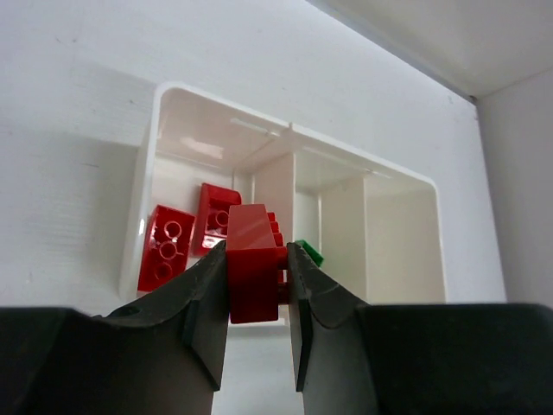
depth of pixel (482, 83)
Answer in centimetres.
Its depth is about 68.2 cm.

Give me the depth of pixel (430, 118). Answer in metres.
0.576 m, roughly.

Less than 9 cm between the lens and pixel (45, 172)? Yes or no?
No

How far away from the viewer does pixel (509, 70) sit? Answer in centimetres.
64.2 cm, roughly.

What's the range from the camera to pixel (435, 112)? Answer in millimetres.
Looks like 588 mm.

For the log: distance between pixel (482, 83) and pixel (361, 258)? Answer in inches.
Just about 23.1 in.

